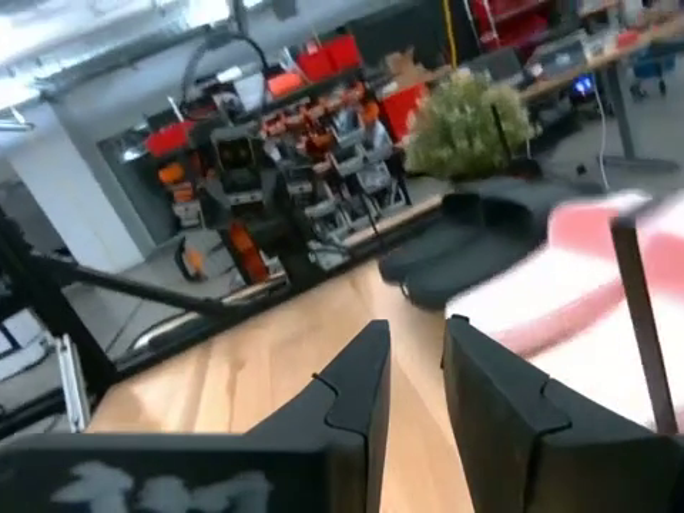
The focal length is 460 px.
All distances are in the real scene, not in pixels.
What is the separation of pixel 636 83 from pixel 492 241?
4526mm

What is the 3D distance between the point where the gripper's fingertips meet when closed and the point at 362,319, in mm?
494

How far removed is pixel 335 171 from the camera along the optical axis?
7.628 ft

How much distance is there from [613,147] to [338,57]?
219.4cm

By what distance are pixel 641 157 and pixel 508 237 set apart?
304.1 cm

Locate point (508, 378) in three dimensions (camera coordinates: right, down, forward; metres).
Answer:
(0.026, 0.019, 0.071)

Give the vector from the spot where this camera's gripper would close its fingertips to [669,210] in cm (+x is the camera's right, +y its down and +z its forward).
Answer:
(20.0, -5.0, 18.2)

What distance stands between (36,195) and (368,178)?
15.935 feet

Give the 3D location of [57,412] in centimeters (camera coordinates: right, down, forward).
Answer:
(-46.1, 25.4, 77.0)

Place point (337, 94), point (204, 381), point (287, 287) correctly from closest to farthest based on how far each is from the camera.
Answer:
1. point (204, 381)
2. point (287, 287)
3. point (337, 94)

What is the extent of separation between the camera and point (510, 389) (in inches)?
2.66

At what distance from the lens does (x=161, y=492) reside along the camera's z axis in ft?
0.12

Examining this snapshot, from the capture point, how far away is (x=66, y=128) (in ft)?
17.62

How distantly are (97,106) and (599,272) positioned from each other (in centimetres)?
604.8

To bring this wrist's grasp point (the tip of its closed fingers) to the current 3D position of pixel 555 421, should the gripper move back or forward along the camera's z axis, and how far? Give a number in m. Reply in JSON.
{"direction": "back", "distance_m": 0.050}

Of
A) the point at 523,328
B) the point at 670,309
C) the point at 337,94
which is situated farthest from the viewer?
the point at 337,94

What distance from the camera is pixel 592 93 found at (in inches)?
130.00

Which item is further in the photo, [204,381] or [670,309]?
[204,381]

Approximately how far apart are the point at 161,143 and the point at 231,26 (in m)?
3.16

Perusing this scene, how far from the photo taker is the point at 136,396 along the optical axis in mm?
675

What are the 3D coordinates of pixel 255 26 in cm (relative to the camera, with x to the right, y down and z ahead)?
(-94.5, -254.7, 514.3)

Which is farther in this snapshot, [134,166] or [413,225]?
[134,166]

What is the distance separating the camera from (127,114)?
537.1cm

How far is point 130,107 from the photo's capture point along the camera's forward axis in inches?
210.94

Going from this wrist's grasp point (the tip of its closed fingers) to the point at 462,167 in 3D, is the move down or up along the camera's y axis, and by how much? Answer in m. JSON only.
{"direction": "up", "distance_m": 0.150}

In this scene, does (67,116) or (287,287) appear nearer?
(287,287)

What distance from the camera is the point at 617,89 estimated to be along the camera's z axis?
274.4 cm
